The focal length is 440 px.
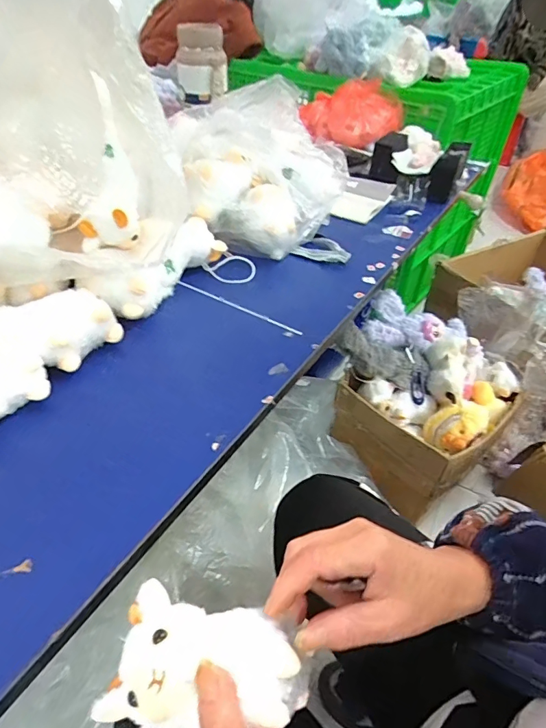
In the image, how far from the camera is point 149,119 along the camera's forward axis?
358 millimetres

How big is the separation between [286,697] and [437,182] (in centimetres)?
76.7

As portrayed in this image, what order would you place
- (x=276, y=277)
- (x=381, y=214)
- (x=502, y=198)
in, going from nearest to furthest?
(x=276, y=277), (x=381, y=214), (x=502, y=198)

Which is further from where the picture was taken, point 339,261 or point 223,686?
point 339,261

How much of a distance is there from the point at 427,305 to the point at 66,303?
0.964 meters

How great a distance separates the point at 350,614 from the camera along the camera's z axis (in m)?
0.248

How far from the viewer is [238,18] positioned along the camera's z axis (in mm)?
1069

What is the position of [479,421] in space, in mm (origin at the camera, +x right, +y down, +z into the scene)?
(370, 103, 783)

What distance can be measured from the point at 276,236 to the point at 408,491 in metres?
0.544

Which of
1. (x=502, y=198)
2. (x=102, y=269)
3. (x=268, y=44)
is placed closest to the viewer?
(x=102, y=269)

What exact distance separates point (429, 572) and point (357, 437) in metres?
0.599

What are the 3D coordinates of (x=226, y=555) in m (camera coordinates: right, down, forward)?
(-0.061, 0.247, 0.562)

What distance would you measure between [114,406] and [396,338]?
0.633 meters

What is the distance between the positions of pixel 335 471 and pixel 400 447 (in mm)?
124

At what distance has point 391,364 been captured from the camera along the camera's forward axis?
83.5cm

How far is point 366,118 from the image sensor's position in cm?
84.8

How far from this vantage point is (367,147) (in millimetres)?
868

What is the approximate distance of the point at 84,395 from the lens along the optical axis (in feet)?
1.339

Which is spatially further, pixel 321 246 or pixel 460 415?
pixel 460 415

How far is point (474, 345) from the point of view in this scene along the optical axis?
888 mm

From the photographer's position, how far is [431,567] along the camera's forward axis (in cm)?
27.5

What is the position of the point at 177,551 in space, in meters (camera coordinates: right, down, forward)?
(-0.116, 0.229, 0.531)
